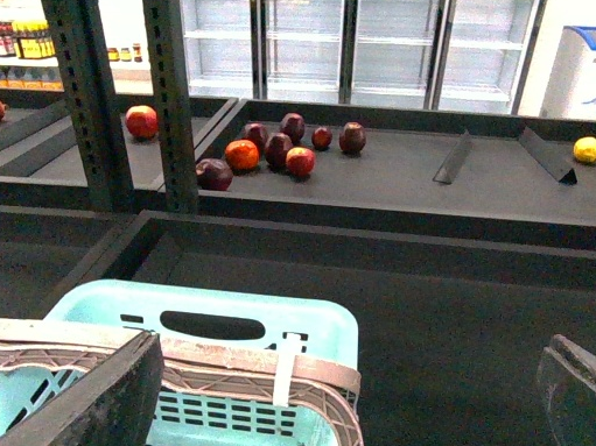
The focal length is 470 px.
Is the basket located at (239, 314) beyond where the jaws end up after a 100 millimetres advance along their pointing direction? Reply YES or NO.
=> YES.
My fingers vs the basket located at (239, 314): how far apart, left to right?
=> Left: 73 millimetres.
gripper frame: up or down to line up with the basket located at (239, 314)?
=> Down.
